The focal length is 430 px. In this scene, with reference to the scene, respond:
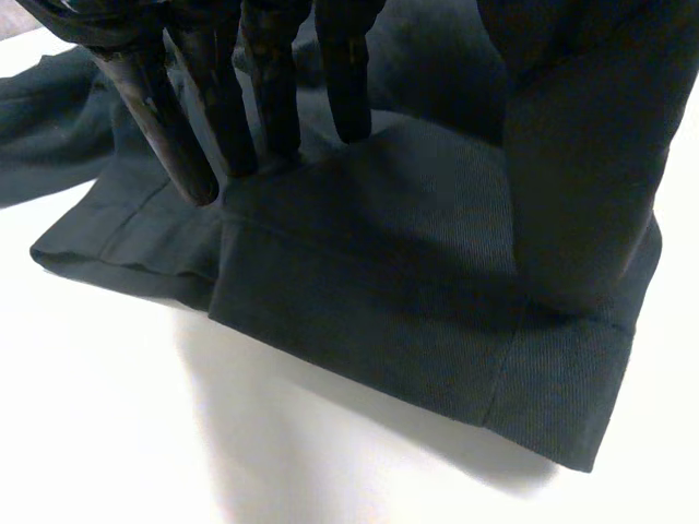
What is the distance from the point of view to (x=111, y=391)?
0.28 metres

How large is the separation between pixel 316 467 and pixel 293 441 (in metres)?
0.02

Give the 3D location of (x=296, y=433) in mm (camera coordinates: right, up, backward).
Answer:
(-32, -99, -252)

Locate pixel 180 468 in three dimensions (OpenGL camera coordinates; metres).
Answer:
(-0.100, -0.119, -0.249)

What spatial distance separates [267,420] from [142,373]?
0.315ft

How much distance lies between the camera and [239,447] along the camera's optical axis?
25.2 cm

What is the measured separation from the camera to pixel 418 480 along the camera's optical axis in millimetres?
233

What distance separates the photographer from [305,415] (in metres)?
0.26

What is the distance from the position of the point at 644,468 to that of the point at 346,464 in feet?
0.50

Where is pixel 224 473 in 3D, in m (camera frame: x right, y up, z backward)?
(-0.073, -0.120, -0.245)

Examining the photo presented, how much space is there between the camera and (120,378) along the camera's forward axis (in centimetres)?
28.7

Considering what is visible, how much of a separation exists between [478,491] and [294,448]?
0.10m

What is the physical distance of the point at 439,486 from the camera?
0.23 m

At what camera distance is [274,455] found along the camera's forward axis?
9.72 inches

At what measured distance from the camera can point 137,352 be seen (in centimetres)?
29.7

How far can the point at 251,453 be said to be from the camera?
0.818 feet

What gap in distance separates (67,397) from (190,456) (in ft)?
0.33
